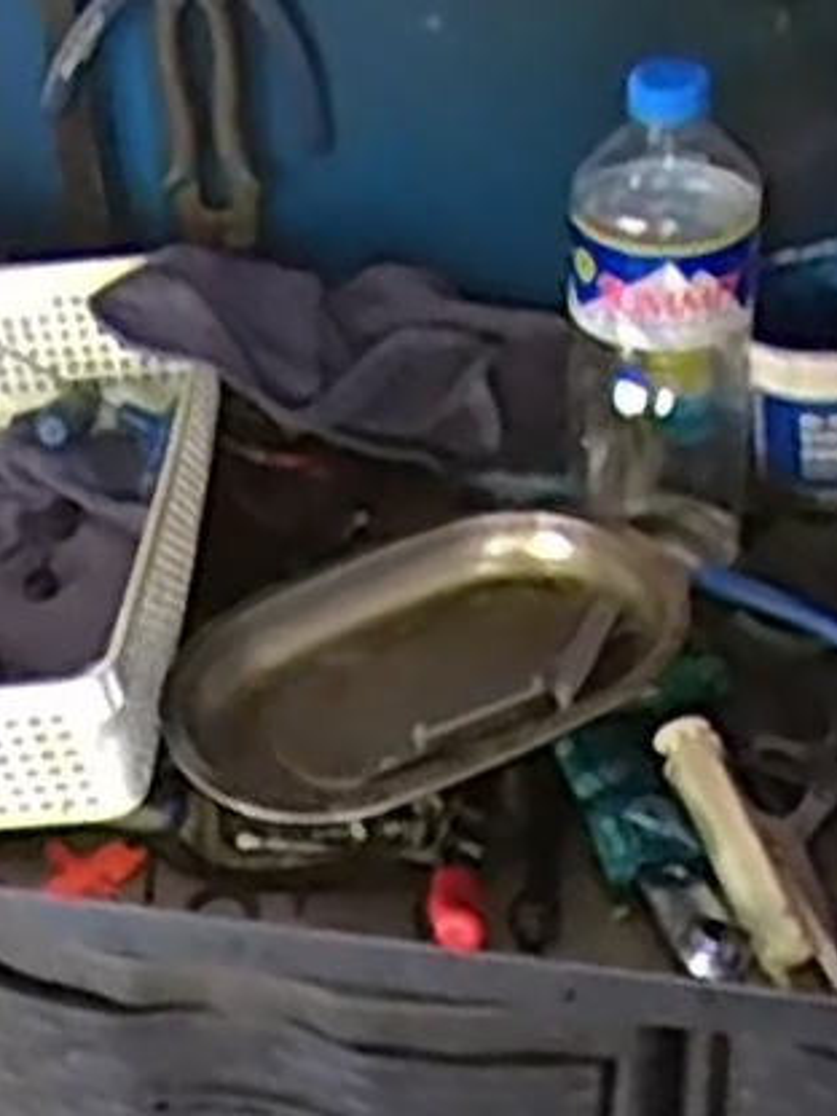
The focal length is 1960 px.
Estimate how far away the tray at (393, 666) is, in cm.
84.0
